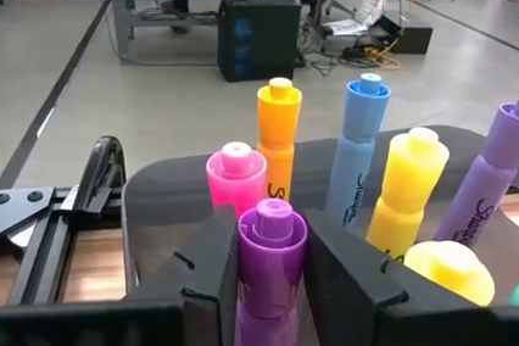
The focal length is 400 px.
To back away from the blue cap at (369, 93), should the gripper move toward the right or left side of the image? left
Which direction, left or right, would you tug the blue cap at (369, 93) to get it farther from the middle of the image? right
Would the horizontal pixel coordinate of the centre be larger than that of the yellow cap at (445, 261)? no
Would a depth camera at this viewpoint give the blue cap at (369, 93) a greater depth reading than the yellow cap at (445, 261)? yes
Suppose the image is rotated 180 degrees. Which of the blue cap at (369, 93) or the yellow cap at (445, 261) would end up nearer the top edge? the yellow cap
